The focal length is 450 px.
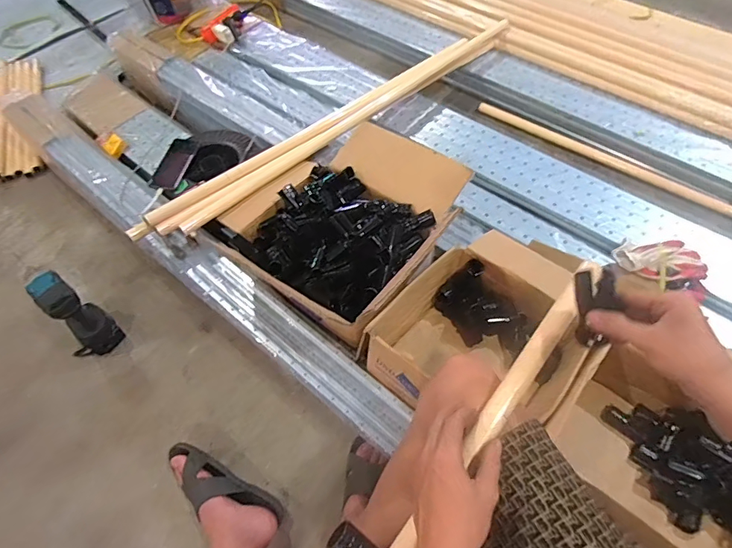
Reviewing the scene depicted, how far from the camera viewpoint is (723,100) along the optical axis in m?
1.226

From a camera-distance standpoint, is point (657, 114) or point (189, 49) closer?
point (657, 114)

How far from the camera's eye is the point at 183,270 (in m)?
1.002

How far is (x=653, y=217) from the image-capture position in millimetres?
1089

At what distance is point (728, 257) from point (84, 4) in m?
2.401

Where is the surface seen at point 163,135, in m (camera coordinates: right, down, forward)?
(-0.593, -0.405, 1.326)

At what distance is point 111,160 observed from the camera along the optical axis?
1236mm

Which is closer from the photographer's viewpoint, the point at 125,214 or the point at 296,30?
the point at 125,214

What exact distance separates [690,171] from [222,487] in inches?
52.91

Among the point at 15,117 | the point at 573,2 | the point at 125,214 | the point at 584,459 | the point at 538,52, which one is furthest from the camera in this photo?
the point at 573,2

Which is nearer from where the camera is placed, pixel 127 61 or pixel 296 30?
pixel 127 61

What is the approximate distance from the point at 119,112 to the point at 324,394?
1148 mm

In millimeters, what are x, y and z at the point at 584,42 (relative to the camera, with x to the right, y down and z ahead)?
(690, -733, 1427)

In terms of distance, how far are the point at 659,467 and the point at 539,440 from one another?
17.09 inches

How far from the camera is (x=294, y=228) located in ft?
3.174

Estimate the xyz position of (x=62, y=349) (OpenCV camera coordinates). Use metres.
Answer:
(-0.698, 0.174, 1.041)

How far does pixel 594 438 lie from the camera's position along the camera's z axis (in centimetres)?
82.3

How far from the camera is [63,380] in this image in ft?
3.367

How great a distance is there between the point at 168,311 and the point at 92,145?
1.755 feet

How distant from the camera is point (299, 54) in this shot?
1492 mm

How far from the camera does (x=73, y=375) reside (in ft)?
3.390

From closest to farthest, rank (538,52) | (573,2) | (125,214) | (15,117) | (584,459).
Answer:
(584,459) < (125,214) < (15,117) < (538,52) < (573,2)

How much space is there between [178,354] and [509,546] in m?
0.874
